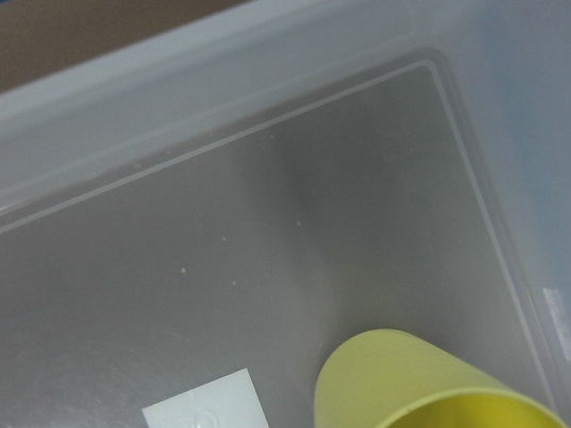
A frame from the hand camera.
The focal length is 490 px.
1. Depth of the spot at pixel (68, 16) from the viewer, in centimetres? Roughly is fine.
Roughly 19 cm from the viewpoint.
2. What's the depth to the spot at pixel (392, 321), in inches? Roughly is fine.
The camera is 8 in from the spot at pixel (392, 321).
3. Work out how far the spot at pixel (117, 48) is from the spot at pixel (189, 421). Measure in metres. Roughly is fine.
That's roughly 0.15 m.
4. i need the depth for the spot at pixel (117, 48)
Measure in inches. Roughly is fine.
8 in from the camera.
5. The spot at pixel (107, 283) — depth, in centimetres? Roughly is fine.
Roughly 20 cm from the viewpoint.
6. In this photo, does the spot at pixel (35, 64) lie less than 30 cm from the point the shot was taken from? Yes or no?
Yes
